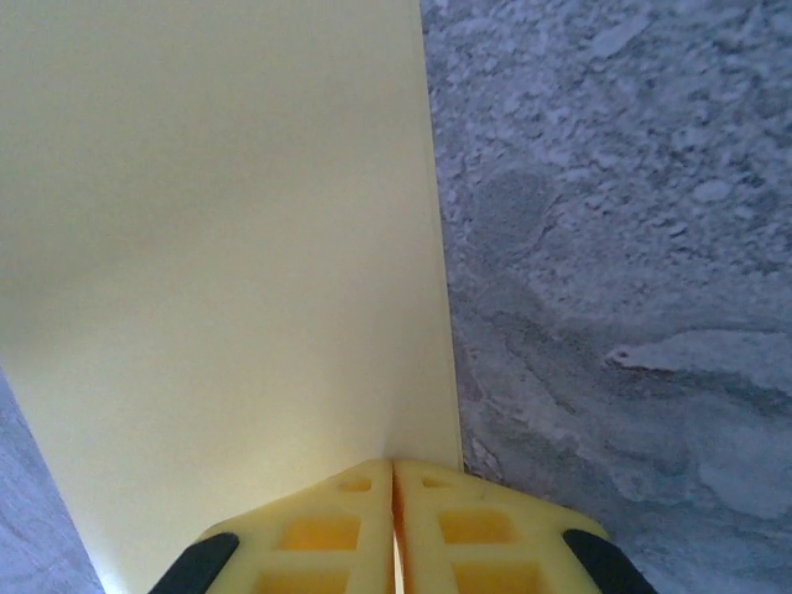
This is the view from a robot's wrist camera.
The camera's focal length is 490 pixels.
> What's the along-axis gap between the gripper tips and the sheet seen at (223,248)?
Around 1.6 cm to go.
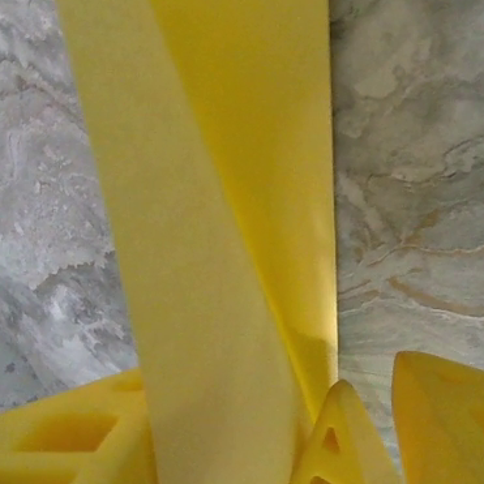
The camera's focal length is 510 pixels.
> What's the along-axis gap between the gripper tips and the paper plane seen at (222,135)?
Around 5.1 cm to go.
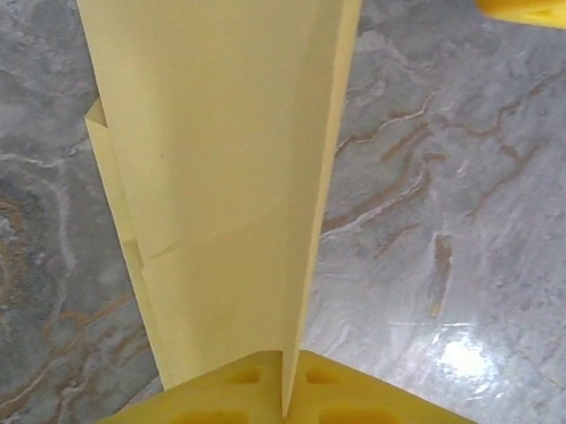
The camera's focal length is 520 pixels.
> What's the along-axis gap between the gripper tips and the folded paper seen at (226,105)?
Around 6.8 cm to go.
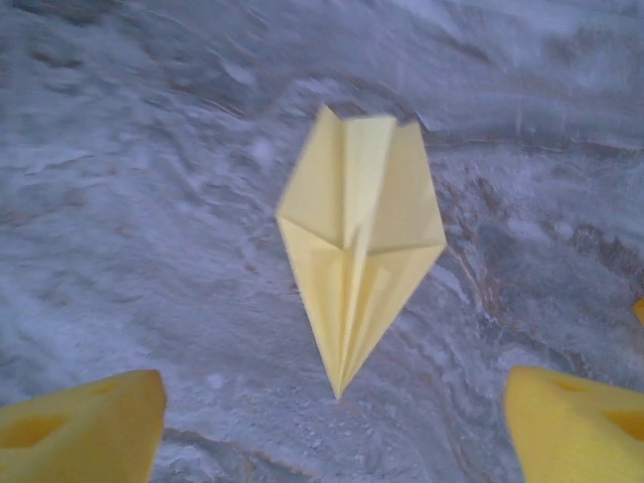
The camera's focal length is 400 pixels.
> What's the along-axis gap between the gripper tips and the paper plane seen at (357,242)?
Around 17.9 cm to go.
